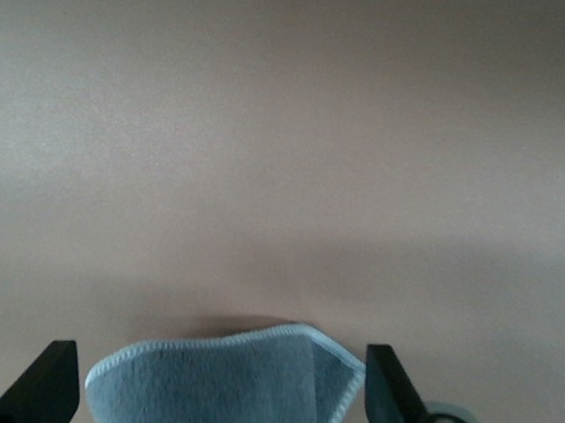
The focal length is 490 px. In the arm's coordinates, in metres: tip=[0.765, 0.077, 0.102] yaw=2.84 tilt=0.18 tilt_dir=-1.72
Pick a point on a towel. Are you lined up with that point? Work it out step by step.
Towel: at (218, 402)
Going straight down, the gripper lands at: (243, 296)
Gap right in the picture ~ -0.009 m
Gap up in the picture ~ -0.036 m
Picture right, in the arm's axes = (cos(yaw), sin(yaw)) = (cos(2.84), sin(2.84)) = (-0.955, 0.297)
Picture up, in the arm's axes = (-sin(yaw), cos(yaw)) = (-0.297, -0.955)
Move = gap right * picture right + gap up * picture up = -0.009 * (-0.955, 0.297) + (-0.036) * (-0.297, -0.955) = (0.019, 0.032) m
Target = tip + move = (0.765, 0.077) + (0.019, 0.032) = (0.784, 0.109) m
Distance to move = sqrt(0.019**2 + 0.032**2) = 0.037 m
Lined up (within 0.02 m)? 0.037 >= 0.02, so no
